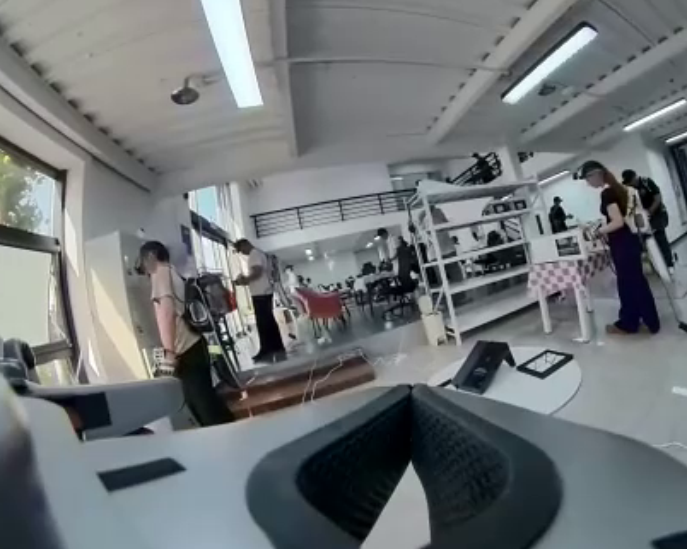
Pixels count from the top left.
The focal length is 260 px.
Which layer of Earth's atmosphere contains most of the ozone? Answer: The stratosphere
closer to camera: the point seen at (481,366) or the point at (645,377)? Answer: That would be the point seen at (481,366).
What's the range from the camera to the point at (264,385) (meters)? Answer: Estimated at 2.79 meters.
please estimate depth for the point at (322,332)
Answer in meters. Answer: 4.27 meters or so.
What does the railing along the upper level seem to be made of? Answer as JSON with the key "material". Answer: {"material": "metal"}
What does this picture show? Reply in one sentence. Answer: A wide-angle view past a dark gripper shows a bright, busy indoor workspace where several people stand near tables, shelves and large windows.
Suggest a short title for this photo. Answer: Busy Workspace Beyond a Gripper
